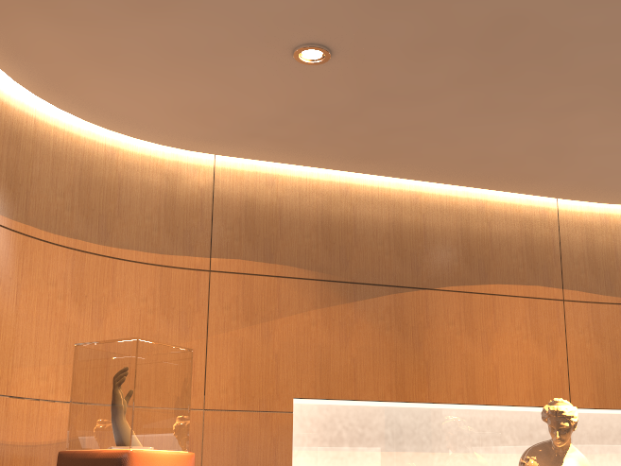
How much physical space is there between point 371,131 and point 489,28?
4.02ft

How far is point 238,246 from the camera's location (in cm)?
519

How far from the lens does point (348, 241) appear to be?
5420 mm

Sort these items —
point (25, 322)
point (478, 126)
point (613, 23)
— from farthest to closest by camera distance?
point (478, 126)
point (25, 322)
point (613, 23)

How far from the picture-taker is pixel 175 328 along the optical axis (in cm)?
493

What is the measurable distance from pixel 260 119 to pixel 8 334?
5.70ft

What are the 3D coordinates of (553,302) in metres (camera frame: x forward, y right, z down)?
(5.75, 1.69, 0.49)

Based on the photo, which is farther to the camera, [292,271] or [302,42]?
[292,271]

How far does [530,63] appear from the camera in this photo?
4.03 meters

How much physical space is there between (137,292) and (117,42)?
61.0 inches

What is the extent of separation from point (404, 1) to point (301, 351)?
2.36 m

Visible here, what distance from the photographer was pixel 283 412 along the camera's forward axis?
16.4 ft

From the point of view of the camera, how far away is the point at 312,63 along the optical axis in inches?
159

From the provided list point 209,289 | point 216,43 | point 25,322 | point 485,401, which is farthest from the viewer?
point 485,401

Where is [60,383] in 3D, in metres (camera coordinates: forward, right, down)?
(4.44, -1.32, 0.79)

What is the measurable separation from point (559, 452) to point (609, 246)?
6.07 ft

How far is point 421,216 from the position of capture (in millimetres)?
5626

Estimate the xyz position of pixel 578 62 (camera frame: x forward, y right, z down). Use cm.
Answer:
(401, 129, -82)

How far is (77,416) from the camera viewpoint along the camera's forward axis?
392 cm

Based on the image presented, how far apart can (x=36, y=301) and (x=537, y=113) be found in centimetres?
285

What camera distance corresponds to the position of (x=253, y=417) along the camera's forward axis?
493cm

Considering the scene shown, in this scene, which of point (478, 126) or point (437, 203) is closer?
point (478, 126)
